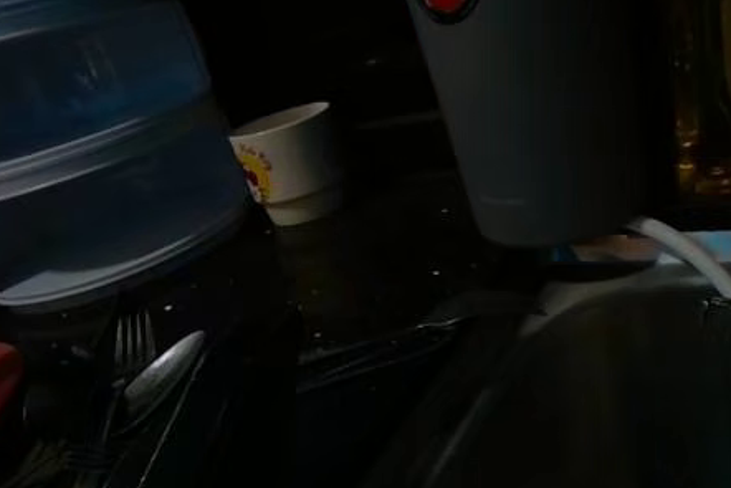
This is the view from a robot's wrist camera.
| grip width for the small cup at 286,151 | 0.072 m |
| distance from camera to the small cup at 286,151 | 0.502 m |
